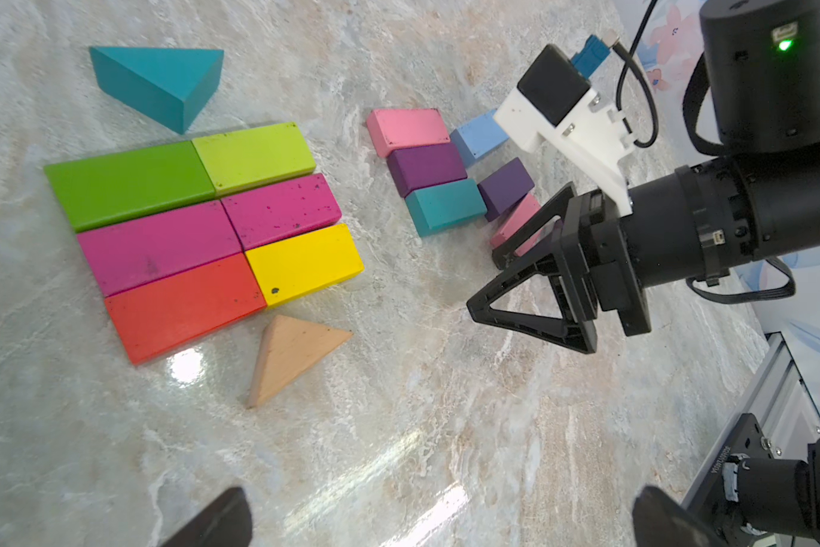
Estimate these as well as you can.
can u tell if the pink block at (136, 251) is left or right of gripper
Answer: Left.
can u tell if the six-block coloured slab at (168, 311) is left or right of gripper
Answer: Left.
Need the vertical delta between the gripper's pointing axis and the pink block at (136, 251) in tool coordinates. No need to be exact.
Answer: 13 mm up.
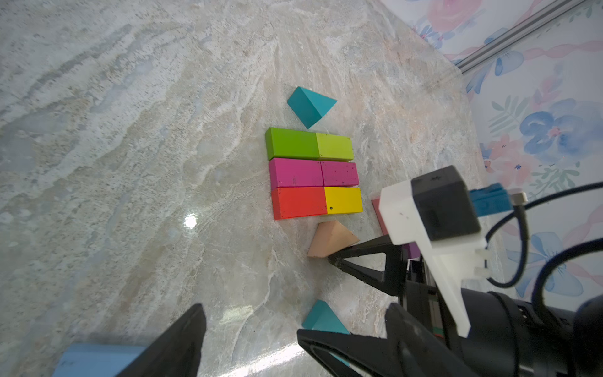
can u tell if the teal block at (311, 105) is left or right of gripper
Answer: Right.
Need the vertical delta between the gripper's pointing axis and the purple block at (292, 173) in tool coordinates. No need to be exact.
Answer: 4 mm up.
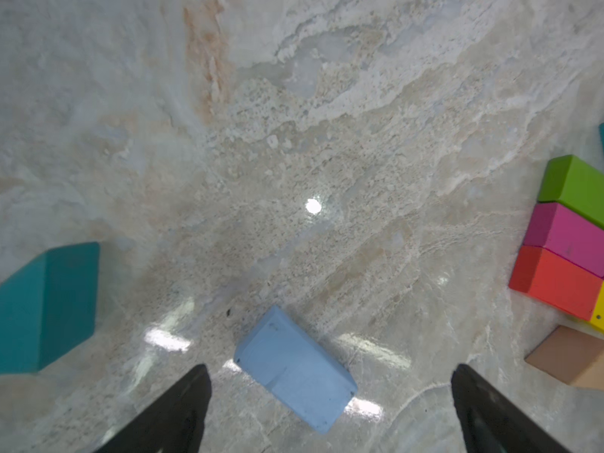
can u tell if the teal block at (34, 316) is left or right of gripper
Answer: Left.
Need the vertical delta between the gripper's pointing axis and the purple block at (558, 231) in tool coordinates. No need to be exact.
Answer: 14 mm up.
